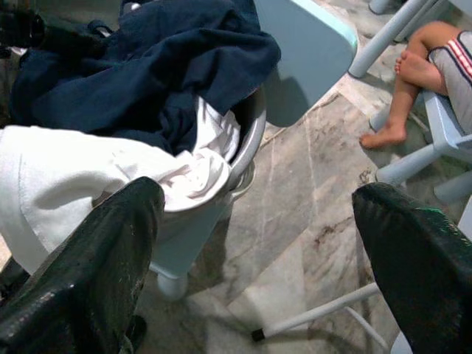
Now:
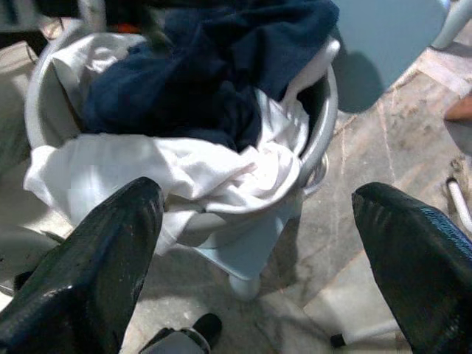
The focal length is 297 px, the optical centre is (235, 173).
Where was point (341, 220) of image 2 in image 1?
[267, 223]
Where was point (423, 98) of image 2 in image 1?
[342, 117]
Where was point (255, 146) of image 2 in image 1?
[190, 151]
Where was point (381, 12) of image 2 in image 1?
[306, 43]
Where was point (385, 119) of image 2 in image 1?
[310, 133]
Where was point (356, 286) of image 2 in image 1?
[277, 284]
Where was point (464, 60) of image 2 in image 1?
[374, 89]
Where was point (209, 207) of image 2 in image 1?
hidden
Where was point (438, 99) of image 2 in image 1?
[353, 120]
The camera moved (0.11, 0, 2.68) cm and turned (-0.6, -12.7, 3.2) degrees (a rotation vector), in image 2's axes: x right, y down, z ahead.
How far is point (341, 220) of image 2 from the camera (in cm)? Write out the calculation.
Same point in image 1: (267, 223)
Lens distortion: small
Without the rotation = (267, 223) rotated by (0.6, 12.7, -3.2) degrees = (339, 218)
Disparity in x = 339 − 341 = -2 px, too small to triangulate
Estimated depth ≈ 88.3 cm
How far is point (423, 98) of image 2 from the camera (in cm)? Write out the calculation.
Same point in image 1: (342, 117)
Lens distortion: small
Without the rotation = (342, 117) rotated by (0.6, 12.7, -3.2) degrees = (421, 99)
Disparity in x = 421 − 423 = -2 px, too small to triangulate
Estimated depth ≈ 107.0 cm
